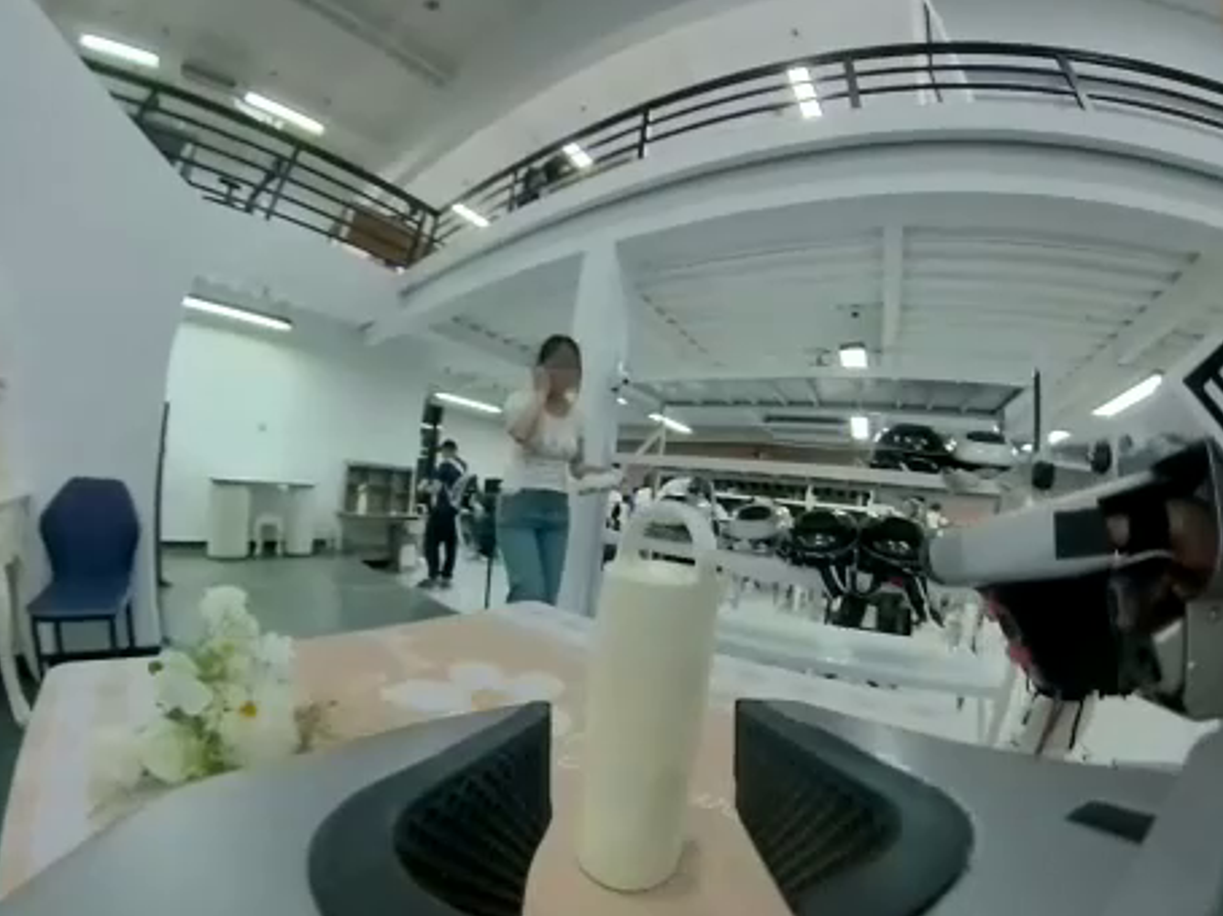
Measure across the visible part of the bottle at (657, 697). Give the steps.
Actual span: about 5.8 cm
Endpoints: (588, 689), (706, 704)
Apparent span = sqrt((706 - 588)^2 + (704 - 689)^2) = 119 px
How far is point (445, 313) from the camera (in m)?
3.207
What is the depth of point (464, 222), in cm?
351.4
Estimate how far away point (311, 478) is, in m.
3.751
